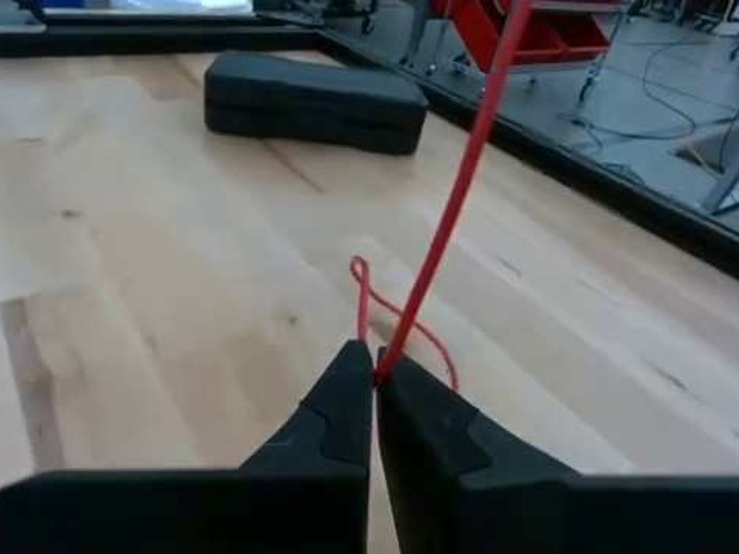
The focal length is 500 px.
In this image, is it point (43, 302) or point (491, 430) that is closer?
point (491, 430)

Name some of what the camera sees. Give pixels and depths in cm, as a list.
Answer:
- dark block (313,100): 34.2 cm

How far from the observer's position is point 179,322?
0.648 feet

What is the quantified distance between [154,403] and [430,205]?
208 mm

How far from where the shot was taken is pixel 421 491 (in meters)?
0.073

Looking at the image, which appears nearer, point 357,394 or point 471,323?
point 357,394

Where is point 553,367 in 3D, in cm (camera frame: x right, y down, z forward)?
(7.8, 3.9, 22.0)

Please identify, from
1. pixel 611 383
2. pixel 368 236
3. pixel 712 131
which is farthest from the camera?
pixel 712 131

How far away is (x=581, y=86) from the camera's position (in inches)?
139.10

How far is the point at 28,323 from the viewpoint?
0.181m

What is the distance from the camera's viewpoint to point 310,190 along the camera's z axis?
30.6 centimetres

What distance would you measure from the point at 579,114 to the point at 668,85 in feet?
4.225

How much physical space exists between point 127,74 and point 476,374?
389mm

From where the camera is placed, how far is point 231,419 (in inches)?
6.59

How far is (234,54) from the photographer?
1.234ft

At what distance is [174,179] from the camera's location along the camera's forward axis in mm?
287

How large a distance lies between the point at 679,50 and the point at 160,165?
18.569 feet

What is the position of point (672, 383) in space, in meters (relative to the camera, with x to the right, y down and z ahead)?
(0.130, 0.047, 0.226)
